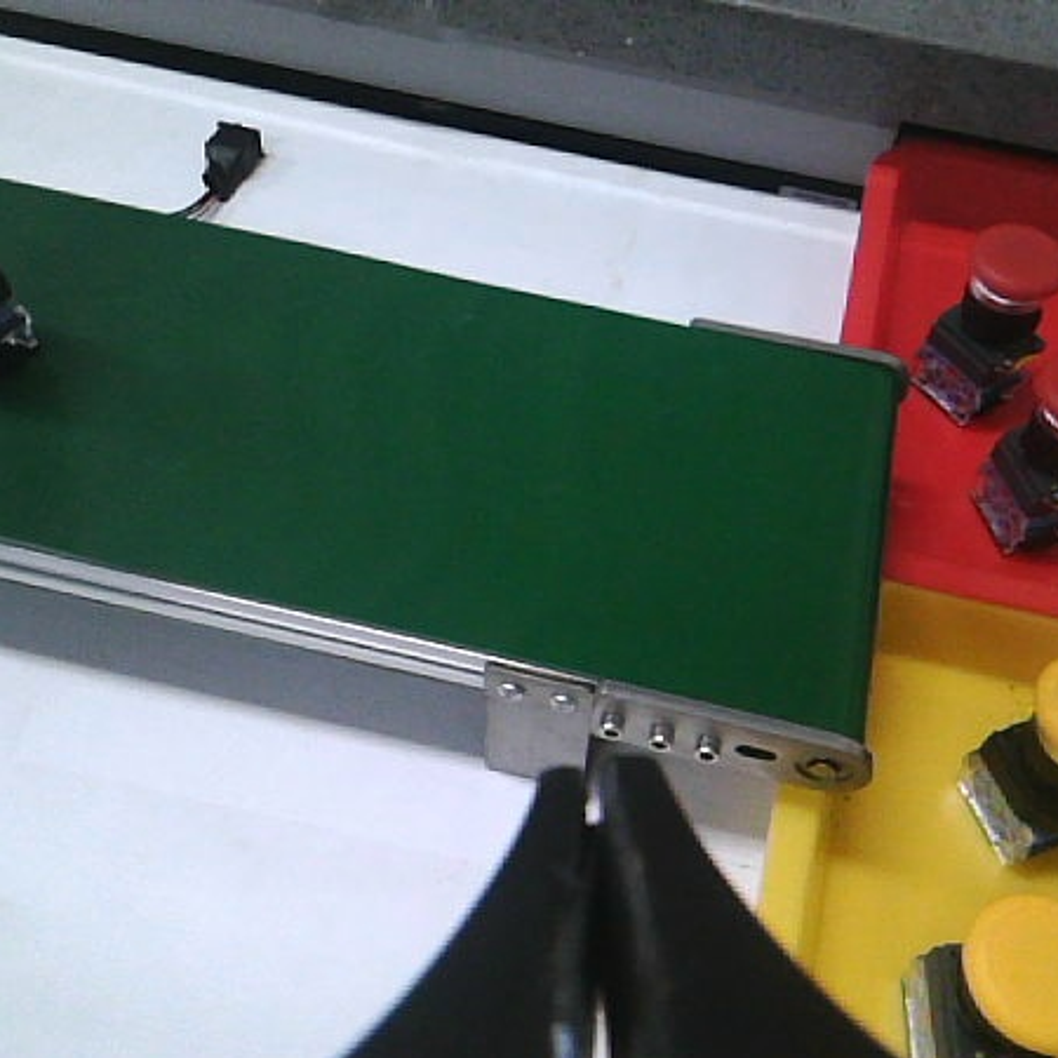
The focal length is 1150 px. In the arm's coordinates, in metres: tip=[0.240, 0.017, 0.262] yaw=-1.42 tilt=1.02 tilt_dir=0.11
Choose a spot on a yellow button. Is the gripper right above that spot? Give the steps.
Yellow button: at (1040, 965)
Spot straight below the gripper: below the image
Error right in the image ~ 0.112 m
Error up in the image ~ 0.046 m
Image right, in the arm's axes = (cos(yaw), sin(yaw)) = (cos(-1.42), sin(-1.42)) = (0.150, -0.989)
Image up, in the arm's axes = (-sin(yaw), cos(yaw)) = (0.989, 0.150)
Move = error right * image right + error up * image up = 0.112 * (0.150, -0.989) + 0.046 * (0.989, 0.150) = (0.062, -0.104) m
Goal = tip + move = (0.240, 0.017) + (0.062, -0.104) = (0.302, -0.087) m
Distance to move = sqrt(0.062**2 + (-0.104)**2) = 0.121 m
Lined up (within 0.02 m)? 0.121 >= 0.02, so no
